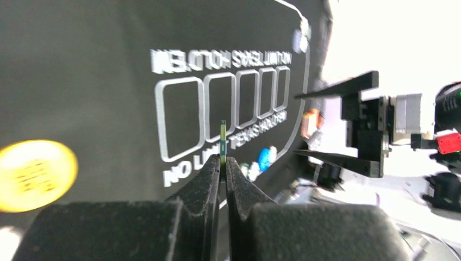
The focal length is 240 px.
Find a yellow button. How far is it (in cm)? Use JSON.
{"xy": [39, 164], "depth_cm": 16.6}
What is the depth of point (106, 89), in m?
0.200
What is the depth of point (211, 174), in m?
0.108
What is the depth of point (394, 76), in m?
0.808
